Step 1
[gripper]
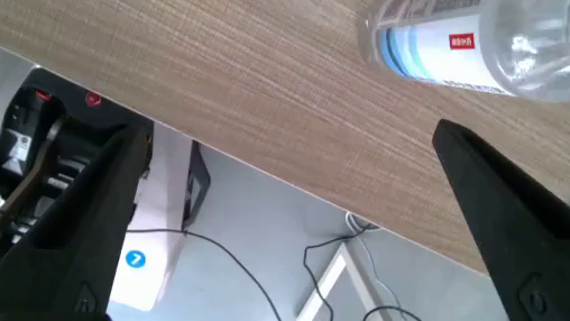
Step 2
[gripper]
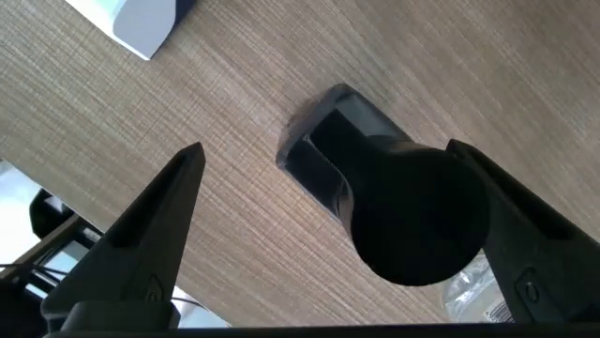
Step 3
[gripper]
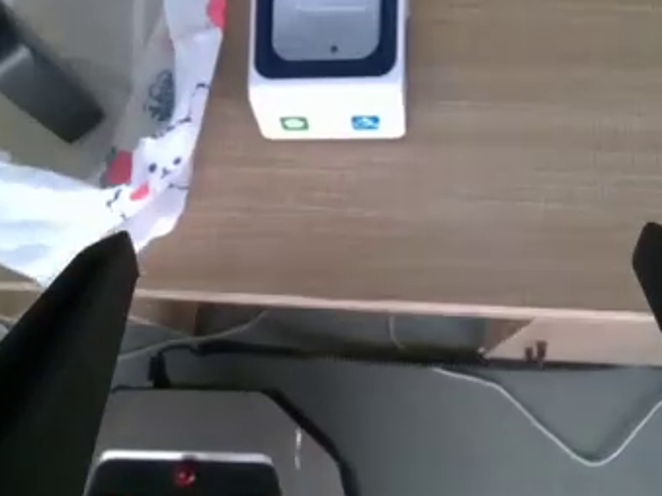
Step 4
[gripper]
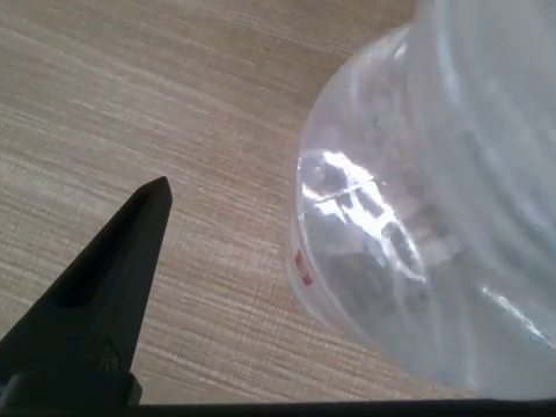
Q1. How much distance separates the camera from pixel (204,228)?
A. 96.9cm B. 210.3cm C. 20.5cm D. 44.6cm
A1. C

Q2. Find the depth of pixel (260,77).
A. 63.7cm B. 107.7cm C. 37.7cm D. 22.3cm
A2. D

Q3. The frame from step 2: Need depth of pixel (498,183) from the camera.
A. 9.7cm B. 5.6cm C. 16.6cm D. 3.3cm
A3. A

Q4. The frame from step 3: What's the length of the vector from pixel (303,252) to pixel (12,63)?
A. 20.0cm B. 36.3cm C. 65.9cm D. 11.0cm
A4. A

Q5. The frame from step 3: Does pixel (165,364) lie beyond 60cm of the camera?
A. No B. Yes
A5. B

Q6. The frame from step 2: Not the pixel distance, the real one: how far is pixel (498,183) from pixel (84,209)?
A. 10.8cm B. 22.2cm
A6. B

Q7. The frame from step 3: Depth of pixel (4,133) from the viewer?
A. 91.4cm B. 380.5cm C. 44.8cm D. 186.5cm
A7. C

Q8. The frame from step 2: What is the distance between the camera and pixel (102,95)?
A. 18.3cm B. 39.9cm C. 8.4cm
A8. A

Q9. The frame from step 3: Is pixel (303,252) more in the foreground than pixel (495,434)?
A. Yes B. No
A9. A

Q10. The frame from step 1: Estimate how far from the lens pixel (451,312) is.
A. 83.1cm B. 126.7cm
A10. B

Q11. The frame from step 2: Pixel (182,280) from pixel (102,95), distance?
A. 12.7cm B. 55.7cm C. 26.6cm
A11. A

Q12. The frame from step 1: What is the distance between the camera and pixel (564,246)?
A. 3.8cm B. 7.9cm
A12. B

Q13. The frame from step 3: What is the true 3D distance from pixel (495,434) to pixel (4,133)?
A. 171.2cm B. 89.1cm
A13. B

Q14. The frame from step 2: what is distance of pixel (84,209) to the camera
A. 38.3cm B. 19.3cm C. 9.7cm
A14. B

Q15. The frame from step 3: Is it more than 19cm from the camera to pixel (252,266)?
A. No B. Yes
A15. B

